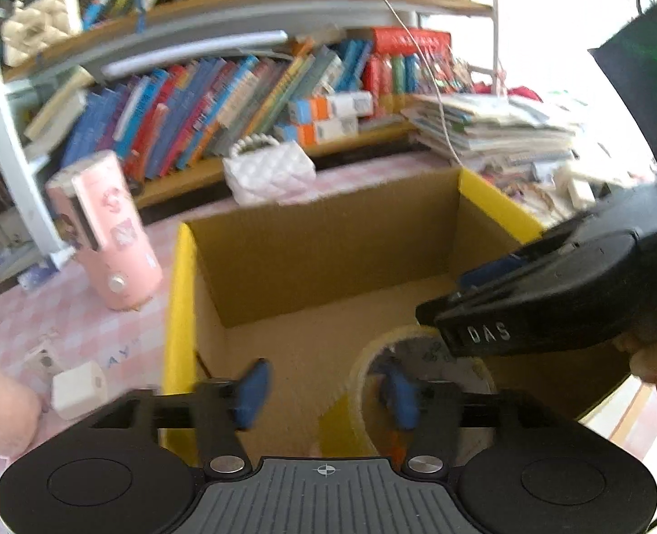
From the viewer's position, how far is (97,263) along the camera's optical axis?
0.962ft

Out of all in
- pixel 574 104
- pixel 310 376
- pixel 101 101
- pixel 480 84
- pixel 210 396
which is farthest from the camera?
pixel 574 104

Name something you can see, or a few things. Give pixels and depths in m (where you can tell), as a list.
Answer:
- yellow tape roll [363,378]
- white charger [77,390]: 0.222 m
- white quilted purse [269,175]: 0.468 m

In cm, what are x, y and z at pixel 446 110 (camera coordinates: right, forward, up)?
(18.5, 47.4, 24.9)

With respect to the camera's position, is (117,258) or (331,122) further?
(331,122)

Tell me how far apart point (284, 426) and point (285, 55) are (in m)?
0.56

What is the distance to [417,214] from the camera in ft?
0.94

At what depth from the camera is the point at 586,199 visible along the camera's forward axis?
0.39m

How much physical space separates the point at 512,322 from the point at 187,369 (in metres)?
0.14

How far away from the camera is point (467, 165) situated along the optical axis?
1.607ft

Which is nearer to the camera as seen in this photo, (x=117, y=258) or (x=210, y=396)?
(x=210, y=396)

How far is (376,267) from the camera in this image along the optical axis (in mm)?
311

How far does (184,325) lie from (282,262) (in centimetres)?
12.1

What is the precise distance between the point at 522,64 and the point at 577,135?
801 mm

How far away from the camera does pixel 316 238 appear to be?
0.27 metres

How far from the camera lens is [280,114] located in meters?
0.57

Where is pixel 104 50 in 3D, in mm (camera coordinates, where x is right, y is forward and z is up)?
(-375, 393, 372)

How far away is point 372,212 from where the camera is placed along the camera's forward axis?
27.3cm
